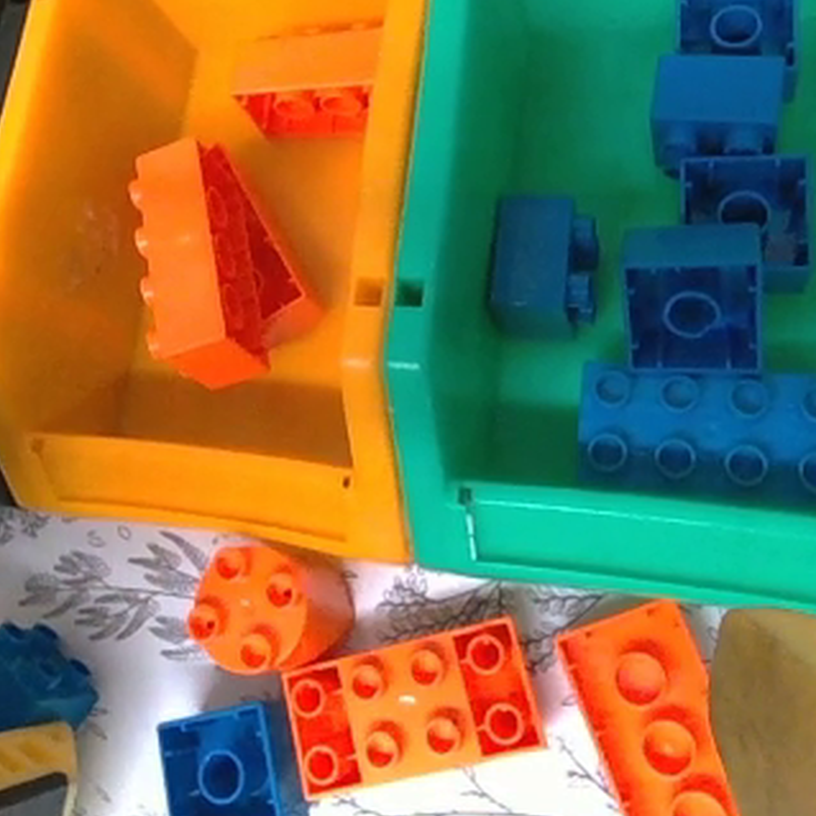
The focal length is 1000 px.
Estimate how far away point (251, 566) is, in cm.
25.6
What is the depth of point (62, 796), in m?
0.251
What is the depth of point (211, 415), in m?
0.312
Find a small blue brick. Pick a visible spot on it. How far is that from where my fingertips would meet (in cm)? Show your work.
Where the fingertips would meet: at (332, 661), depth ≈ 9.3 cm
Small blue brick: at (231, 778), depth ≈ 26.2 cm
Forward = object depth - fingertip depth = 26.2 - 9.3 = 16.9 cm
Right of the fingertips ≈ -2.4 cm
Down from the fingertips ≈ 9.6 cm
Straight-line distance = sqrt(forward^2 + right^2 + down^2) = sqrt(16.9^2 + (-2.4)^2 + 9.6^2) = 19.6 cm
